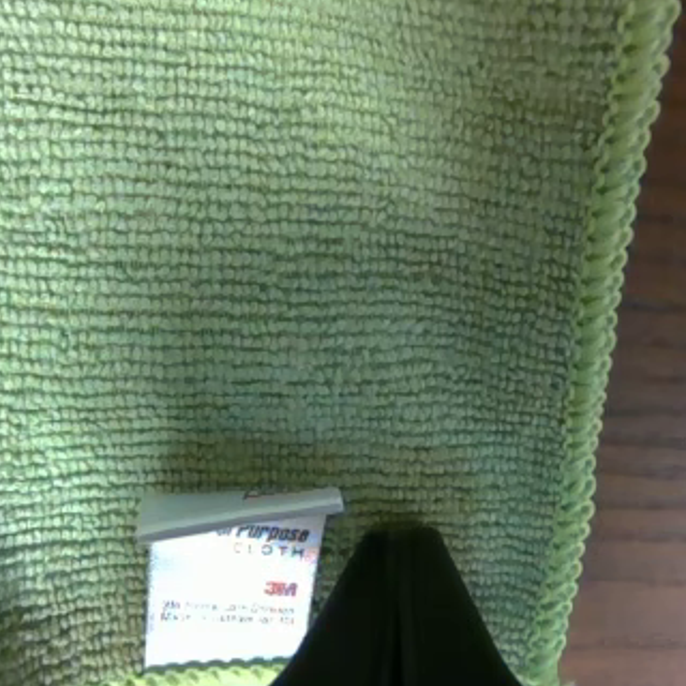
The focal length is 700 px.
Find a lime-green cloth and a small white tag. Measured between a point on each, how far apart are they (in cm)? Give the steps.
Lime-green cloth: at (172, 213), depth ≈ 7.8 cm
Small white tag: at (230, 586), depth ≈ 8.9 cm
Offset in the image plane ≈ 4.6 cm
Depth offset = 8.9 - 7.8 = 1.1 cm
Total distance = √(offset in the image plane² + depth offset²) = √(4.6² + 1.1²) = 4.7 cm
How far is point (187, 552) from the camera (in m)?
0.09
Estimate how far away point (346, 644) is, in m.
0.07
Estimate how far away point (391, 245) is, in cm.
8.2
